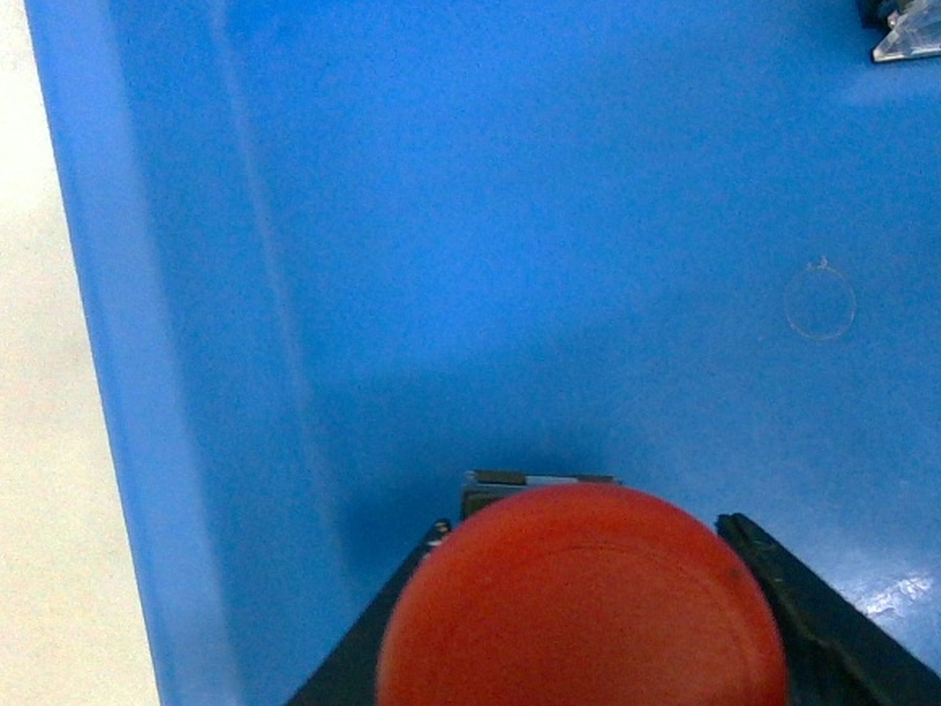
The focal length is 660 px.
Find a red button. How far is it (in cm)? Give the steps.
Position in the image: (580, 629)
Edges: (389, 625), (774, 625)
Span in pixels = 774 - 389 = 385 px
Real span ≈ 4.0 cm
Depth = focal length × real span / span in pixels = 660 × 4.0 / 385 = 6.9 cm
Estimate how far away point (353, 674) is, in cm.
6.8
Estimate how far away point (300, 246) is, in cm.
14.0
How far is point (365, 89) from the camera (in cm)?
14.5
